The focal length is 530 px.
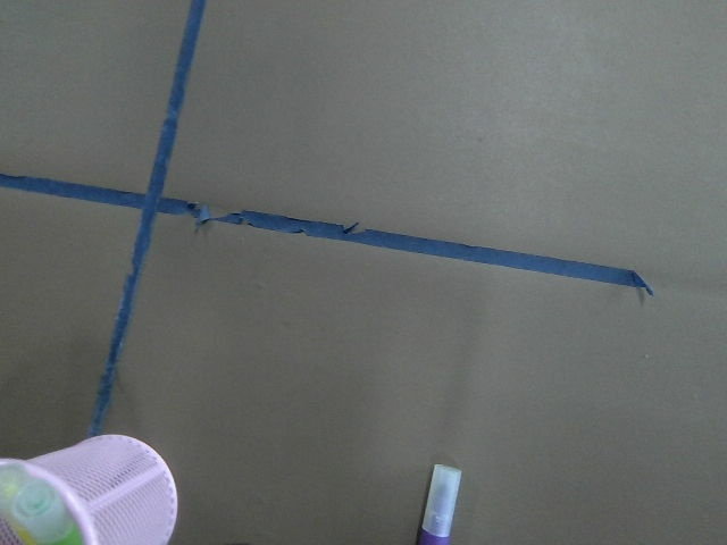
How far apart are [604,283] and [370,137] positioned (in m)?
0.173

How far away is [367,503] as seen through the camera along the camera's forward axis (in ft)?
1.006

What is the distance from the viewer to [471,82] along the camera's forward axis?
0.346m

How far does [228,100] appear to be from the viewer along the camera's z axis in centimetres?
34.9

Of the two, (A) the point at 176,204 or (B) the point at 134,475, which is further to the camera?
(A) the point at 176,204

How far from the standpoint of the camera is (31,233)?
1.113ft

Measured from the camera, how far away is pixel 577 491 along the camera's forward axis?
304 millimetres

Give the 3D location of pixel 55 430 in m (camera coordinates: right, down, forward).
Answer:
(-0.189, 0.098, 0.319)

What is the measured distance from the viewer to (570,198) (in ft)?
1.087

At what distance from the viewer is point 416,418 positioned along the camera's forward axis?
1.028 ft

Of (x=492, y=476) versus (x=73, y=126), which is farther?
(x=73, y=126)

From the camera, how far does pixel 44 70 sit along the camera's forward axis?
357 millimetres

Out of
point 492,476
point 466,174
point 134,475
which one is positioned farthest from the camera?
point 466,174

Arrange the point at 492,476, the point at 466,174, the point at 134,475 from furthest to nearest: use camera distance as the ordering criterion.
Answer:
1. the point at 466,174
2. the point at 492,476
3. the point at 134,475

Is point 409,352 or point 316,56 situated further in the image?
point 316,56

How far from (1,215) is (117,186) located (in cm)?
7.8

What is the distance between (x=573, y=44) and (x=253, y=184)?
9.05 inches

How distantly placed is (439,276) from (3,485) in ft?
0.785

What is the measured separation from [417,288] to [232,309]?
0.380 ft

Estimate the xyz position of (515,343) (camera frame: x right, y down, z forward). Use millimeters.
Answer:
(91, 44, 319)

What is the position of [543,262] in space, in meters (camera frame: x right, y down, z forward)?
(0.111, -0.005, 0.326)

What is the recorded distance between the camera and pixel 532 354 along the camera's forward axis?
317mm

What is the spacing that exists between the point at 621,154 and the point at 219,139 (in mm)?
260
